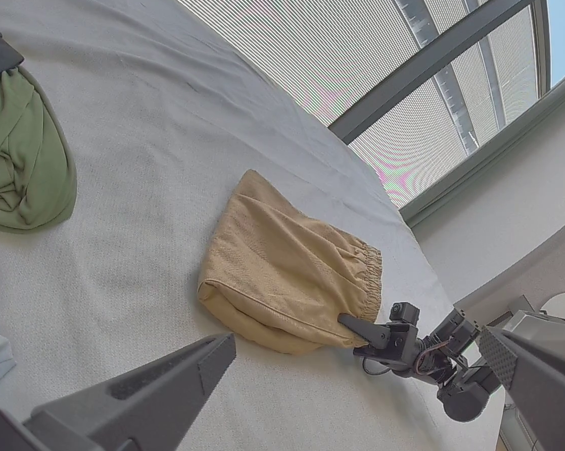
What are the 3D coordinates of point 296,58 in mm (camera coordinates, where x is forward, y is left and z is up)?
(1102, -32, 780)

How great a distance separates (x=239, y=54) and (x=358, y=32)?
60.1cm

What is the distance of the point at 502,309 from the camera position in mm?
1716

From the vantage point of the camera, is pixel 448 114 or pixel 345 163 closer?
pixel 345 163

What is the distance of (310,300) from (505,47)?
76.40 inches

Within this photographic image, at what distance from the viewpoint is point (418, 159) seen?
1.65 m

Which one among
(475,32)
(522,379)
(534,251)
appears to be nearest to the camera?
(522,379)

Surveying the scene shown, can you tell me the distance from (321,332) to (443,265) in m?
1.94

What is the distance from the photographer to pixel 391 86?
4.070 feet

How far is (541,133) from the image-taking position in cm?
135.1

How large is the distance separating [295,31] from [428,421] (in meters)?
1.38

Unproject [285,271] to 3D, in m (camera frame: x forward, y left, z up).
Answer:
(0.303, -0.003, -0.052)

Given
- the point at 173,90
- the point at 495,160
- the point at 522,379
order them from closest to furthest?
the point at 522,379 → the point at 173,90 → the point at 495,160

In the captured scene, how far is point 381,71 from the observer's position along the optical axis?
4.033ft

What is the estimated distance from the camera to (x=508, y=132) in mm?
1447

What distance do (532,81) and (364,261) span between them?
2277mm

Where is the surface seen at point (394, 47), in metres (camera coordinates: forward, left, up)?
(1.113, -0.547, 0.954)

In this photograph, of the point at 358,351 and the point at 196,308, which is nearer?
the point at 196,308

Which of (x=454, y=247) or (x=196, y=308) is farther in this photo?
(x=454, y=247)

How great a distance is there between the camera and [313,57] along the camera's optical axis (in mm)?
1109

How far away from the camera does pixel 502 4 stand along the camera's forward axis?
81.4 centimetres

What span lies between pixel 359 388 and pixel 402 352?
0.08 m

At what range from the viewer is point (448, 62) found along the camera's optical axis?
107.1cm
